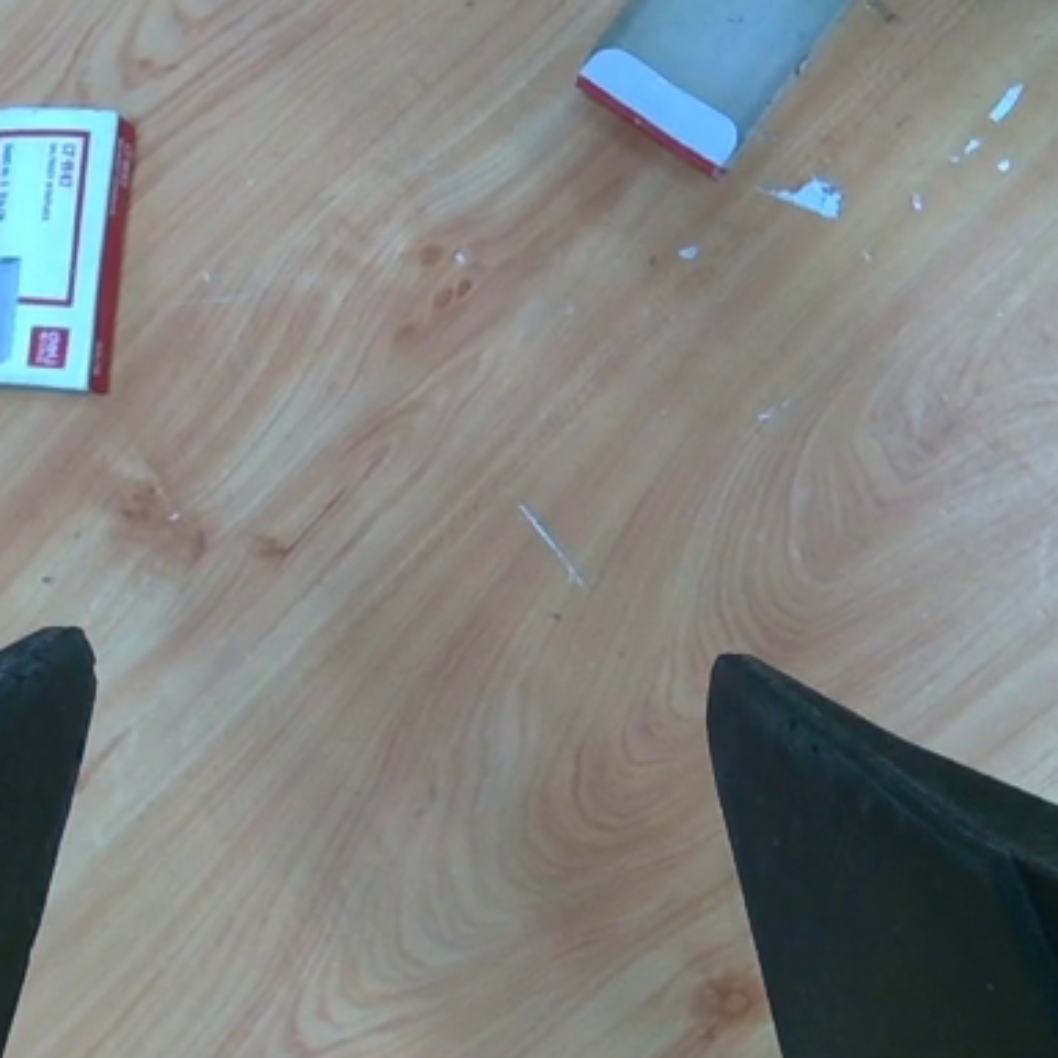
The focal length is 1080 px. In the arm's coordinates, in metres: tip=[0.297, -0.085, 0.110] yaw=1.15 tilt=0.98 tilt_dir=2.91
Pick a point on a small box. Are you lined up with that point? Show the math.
Small box: at (37, 314)
Going straight down, the gripper lands at: (514, 649)
Gap right in the picture ≈ -0.115 m
Gap up in the picture ≈ 0.078 m
Picture right, in the arm's axes = (cos(yaw), sin(yaw)) = (cos(1.15), sin(1.15)) = (0.408, 0.913)
Picture up, in the arm's axes = (-sin(yaw), cos(yaw)) = (-0.913, 0.408)
Move = gap right · picture right + gap up · picture up = -0.115 · (0.408, 0.913) + 0.078 · (-0.913, 0.408) = (-0.118, -0.073) m
Goal = tip + move = (0.297, -0.085) + (-0.118, -0.073) = (0.179, -0.158) m
Distance to move = √((-0.118)² + (-0.073)²) = 0.139 m
Lined up (within 0.02 m)? 0.139 ≥ 0.02, so no
